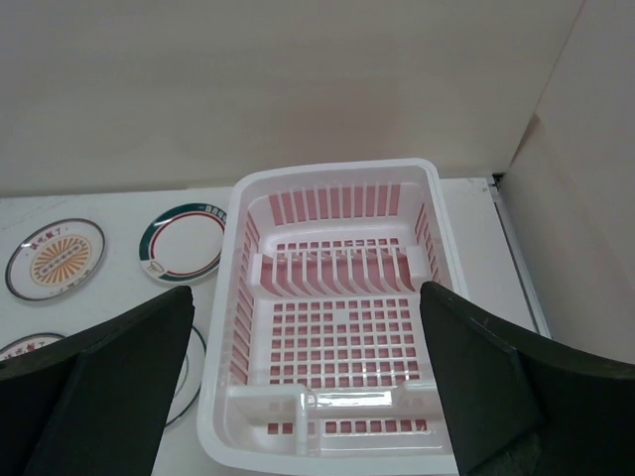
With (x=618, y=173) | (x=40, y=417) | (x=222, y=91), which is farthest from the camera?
(x=222, y=91)

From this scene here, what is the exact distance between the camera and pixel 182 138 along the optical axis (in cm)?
71.6

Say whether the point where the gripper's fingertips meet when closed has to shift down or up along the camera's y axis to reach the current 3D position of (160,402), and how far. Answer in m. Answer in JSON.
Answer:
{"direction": "down", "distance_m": 0.029}

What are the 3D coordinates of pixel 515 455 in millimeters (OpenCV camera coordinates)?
(39, 43, 77)

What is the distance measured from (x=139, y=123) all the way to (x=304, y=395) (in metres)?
0.542

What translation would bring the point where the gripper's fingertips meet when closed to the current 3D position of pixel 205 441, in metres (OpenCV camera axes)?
(-0.112, 0.188, 0.252)

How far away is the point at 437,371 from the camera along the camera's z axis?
127 mm

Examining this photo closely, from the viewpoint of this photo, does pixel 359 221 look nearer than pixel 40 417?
No

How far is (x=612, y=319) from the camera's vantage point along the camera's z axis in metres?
0.501

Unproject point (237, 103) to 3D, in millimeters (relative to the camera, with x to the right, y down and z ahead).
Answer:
(-137, -230, 656)

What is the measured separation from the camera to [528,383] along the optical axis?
7.1 cm

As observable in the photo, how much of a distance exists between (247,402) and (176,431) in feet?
0.513

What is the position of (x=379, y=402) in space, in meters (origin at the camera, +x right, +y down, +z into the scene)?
(0.078, 0.210, 0.507)

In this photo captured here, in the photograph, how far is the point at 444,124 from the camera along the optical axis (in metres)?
0.693

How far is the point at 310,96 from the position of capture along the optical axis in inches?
25.42

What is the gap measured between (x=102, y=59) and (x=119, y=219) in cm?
30.7

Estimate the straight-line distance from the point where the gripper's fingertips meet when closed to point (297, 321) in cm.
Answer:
47.4

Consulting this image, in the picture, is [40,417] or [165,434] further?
[165,434]

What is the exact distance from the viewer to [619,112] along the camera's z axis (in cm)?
47.3

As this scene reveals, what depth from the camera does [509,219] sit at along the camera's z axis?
0.744 metres

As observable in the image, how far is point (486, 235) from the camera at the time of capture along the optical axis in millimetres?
706

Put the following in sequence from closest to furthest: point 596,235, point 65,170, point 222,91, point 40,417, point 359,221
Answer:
point 40,417 < point 596,235 < point 222,91 < point 359,221 < point 65,170

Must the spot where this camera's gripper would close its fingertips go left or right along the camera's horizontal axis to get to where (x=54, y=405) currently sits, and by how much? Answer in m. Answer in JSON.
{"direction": "left", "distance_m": 0.044}

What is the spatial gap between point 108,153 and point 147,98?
0.552ft

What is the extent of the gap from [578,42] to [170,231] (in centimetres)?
72.7

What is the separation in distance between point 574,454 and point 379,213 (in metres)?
0.634
